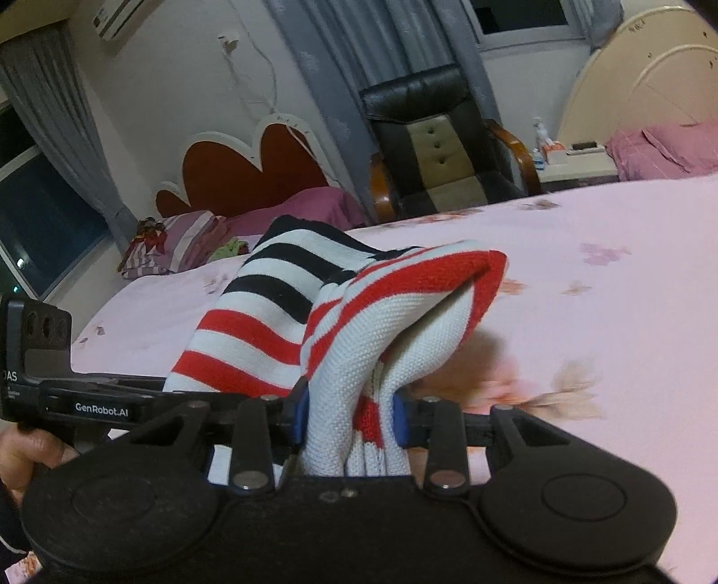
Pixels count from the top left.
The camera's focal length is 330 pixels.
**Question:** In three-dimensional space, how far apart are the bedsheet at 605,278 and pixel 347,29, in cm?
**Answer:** Approximately 145.8 centimetres.

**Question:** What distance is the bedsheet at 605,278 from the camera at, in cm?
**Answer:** 24.9 centimetres.

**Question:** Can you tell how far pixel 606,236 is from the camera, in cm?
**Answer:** The camera is 28.2 centimetres from pixel 606,236.

